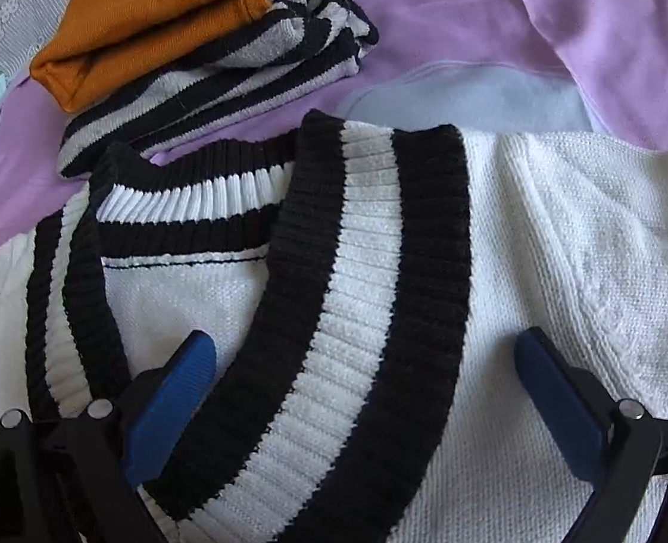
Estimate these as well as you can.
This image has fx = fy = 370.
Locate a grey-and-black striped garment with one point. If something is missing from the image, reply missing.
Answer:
x=256, y=77
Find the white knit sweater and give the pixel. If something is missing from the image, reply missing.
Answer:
x=601, y=267
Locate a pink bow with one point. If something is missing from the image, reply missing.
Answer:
missing
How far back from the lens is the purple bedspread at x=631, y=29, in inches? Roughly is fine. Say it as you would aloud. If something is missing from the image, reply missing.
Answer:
Six inches.
